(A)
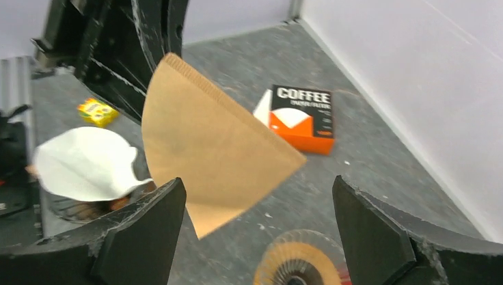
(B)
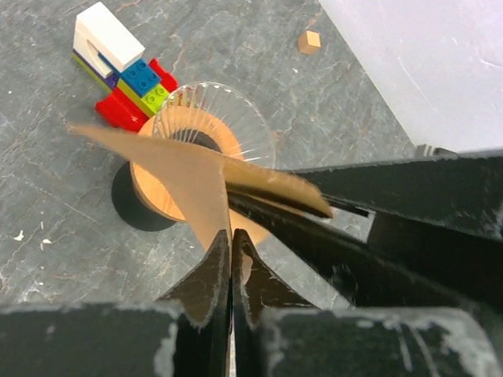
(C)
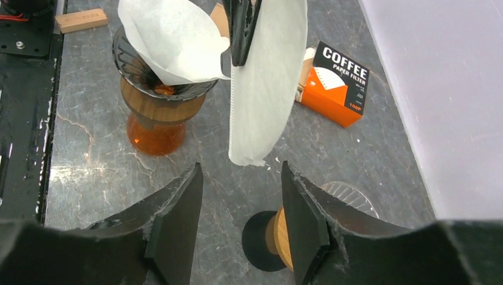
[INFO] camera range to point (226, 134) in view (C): 504 millimetres
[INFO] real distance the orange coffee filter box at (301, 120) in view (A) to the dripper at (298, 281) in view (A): 327 millimetres
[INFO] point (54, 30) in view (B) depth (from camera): 409 millimetres
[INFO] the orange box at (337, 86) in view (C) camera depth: 569 millimetres
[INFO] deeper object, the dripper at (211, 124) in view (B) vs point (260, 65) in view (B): point (260, 65) in view (B)
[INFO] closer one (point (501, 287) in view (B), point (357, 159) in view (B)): point (501, 287) in view (B)
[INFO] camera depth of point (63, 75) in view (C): 437 millimetres
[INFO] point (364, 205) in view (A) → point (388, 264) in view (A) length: 24 millimetres
